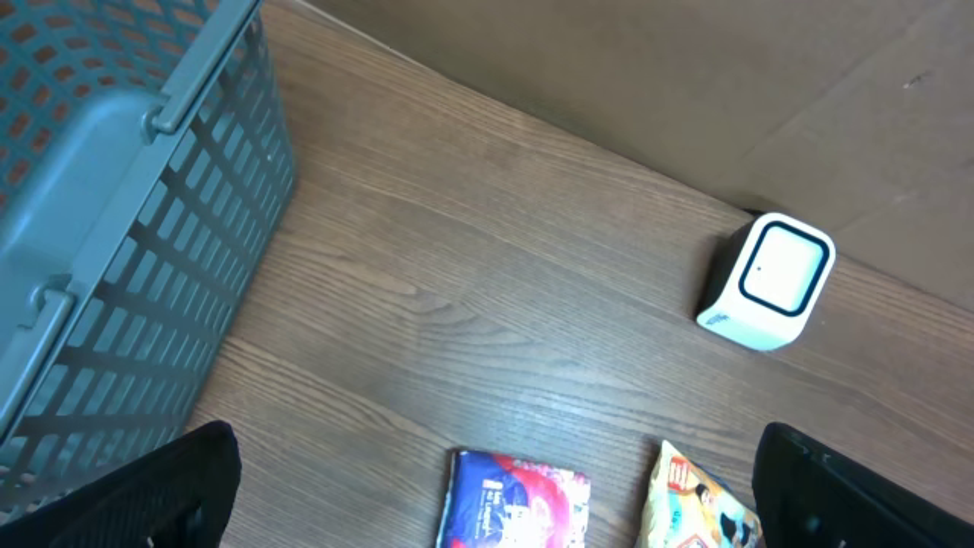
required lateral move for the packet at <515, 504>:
right
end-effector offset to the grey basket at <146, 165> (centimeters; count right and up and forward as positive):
[-17.3, 1.3, 17.7]
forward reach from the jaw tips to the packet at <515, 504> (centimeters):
21.9
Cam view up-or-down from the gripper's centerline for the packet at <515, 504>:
down
